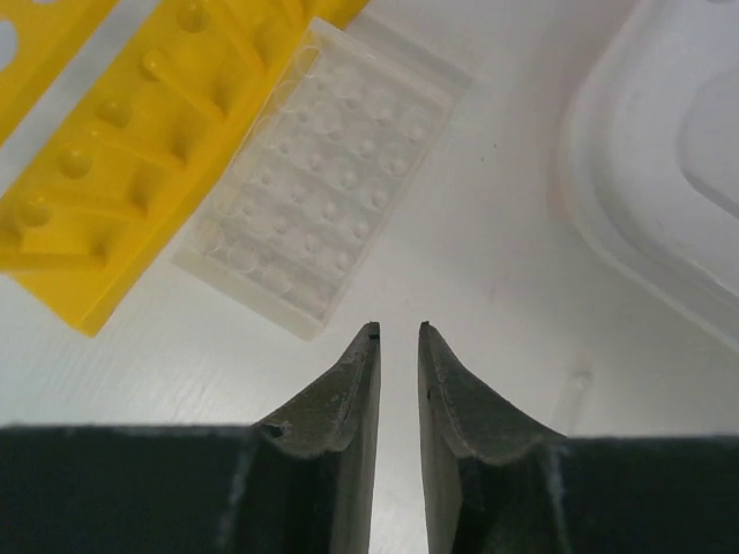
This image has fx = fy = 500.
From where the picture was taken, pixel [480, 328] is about 26.1cm away.
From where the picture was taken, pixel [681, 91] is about 25.2cm away.
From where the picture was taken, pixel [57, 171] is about 26.8cm away.
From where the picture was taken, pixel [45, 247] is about 26.4cm away.
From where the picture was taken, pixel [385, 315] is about 26.4cm away.
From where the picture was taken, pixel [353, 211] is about 26.4cm away.
